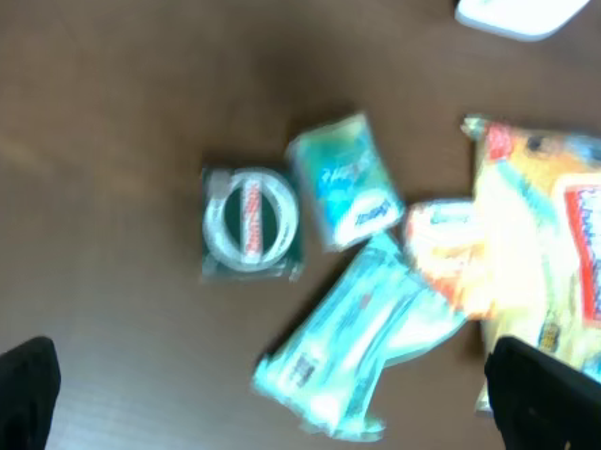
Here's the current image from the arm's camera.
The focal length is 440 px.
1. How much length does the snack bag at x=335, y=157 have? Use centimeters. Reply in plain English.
Best guess, 7.3 cm.
